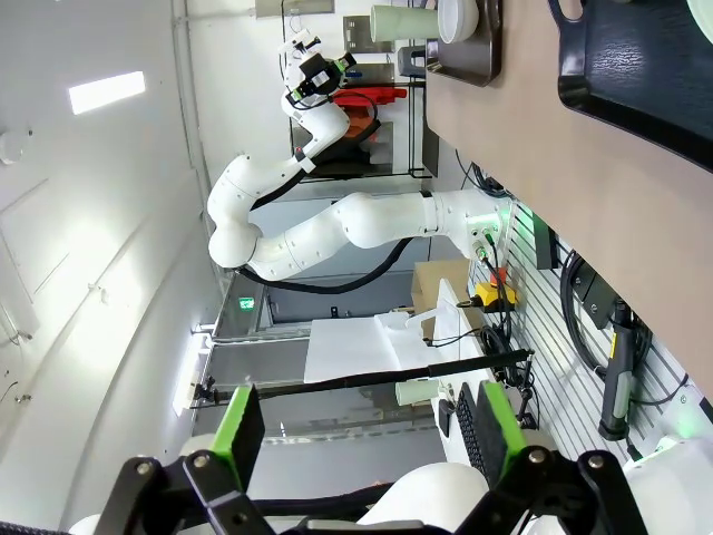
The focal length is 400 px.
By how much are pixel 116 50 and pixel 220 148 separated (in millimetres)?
1889

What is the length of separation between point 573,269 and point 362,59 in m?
3.904

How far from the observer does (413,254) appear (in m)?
4.522

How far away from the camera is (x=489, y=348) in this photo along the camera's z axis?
3.252 feet

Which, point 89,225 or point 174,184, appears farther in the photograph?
point 174,184

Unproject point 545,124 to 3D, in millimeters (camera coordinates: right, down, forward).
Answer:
(237, -197, 461)

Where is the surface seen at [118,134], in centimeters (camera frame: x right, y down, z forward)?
(-172.8, -101.0, 238.1)

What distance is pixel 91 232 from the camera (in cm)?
204.8

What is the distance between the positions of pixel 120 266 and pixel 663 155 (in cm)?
278.4

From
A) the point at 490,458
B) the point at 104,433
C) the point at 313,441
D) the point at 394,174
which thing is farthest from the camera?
the point at 394,174

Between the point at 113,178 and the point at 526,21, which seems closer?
the point at 526,21

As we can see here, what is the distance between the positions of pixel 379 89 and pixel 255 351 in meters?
2.920

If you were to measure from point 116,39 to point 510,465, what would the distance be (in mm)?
3356

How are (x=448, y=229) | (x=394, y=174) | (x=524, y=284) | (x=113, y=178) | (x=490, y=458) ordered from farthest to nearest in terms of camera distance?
(x=394, y=174), (x=113, y=178), (x=448, y=229), (x=524, y=284), (x=490, y=458)

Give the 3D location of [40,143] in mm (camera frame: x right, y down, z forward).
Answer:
(-1699, -705, 1565)

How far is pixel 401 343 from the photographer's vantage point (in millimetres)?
1156

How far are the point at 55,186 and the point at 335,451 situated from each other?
2.544 meters

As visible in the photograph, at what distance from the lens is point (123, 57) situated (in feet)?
7.737

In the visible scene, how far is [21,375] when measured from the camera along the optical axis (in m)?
1.326

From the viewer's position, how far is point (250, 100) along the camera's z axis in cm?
386.4

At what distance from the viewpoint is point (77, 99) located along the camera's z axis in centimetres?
185.2

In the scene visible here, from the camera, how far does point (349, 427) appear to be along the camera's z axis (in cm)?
297.4

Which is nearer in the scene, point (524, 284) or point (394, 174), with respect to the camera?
point (524, 284)
